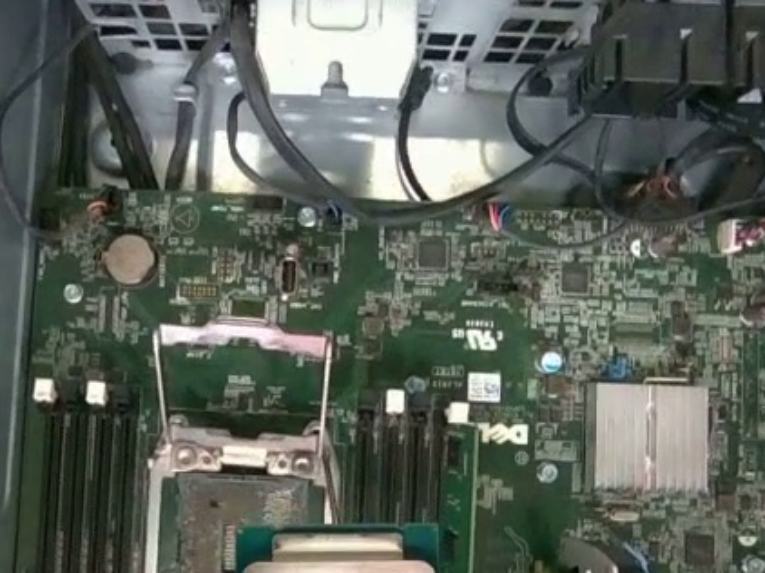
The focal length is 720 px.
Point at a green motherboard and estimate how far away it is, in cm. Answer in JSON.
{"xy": [486, 283], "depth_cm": 28.6}
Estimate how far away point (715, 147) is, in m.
0.28
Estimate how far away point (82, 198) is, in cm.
29.7
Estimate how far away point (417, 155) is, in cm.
30.9
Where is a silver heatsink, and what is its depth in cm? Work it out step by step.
Pixel: (651, 437)
Opposite edges: (591, 438), (707, 438)
Size in the image = 707 - 591 = 116 px
Real size: about 4.6 cm
Distance = focal length * real size / size in the image = 720 * 4.6 / 116 = 28.6 cm
